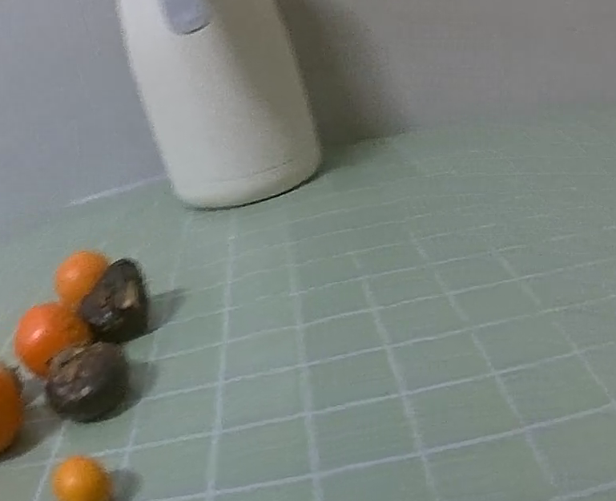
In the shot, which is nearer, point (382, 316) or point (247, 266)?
point (382, 316)

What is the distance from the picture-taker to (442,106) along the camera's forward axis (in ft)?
1.88

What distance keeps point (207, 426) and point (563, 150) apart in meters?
0.37

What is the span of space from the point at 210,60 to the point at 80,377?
0.874ft

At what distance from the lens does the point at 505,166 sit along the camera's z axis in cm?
43.6

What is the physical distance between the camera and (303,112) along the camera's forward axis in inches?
18.68

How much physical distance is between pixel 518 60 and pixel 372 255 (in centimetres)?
34.6

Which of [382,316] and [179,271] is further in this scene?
[179,271]

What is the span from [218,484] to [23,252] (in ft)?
1.32

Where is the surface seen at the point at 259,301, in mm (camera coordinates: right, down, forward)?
(-26, 27, 316)

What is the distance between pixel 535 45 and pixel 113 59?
1.358 feet

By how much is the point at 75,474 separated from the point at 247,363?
98mm

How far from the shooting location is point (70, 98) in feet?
1.80

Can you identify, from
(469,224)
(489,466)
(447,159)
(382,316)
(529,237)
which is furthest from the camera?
(447,159)

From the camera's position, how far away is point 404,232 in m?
0.36

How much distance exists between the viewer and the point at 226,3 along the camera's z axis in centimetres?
41.0

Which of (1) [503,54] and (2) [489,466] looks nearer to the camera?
(2) [489,466]

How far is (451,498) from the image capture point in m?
0.17

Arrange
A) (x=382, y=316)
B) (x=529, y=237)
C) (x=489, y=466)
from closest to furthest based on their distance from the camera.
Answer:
(x=489, y=466) < (x=382, y=316) < (x=529, y=237)

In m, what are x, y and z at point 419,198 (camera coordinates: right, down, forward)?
(0.077, -0.037, 0.404)

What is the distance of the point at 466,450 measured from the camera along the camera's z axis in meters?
0.19

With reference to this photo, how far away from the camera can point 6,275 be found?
1.534ft

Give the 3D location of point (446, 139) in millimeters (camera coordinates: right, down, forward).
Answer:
(127, -104, 528)
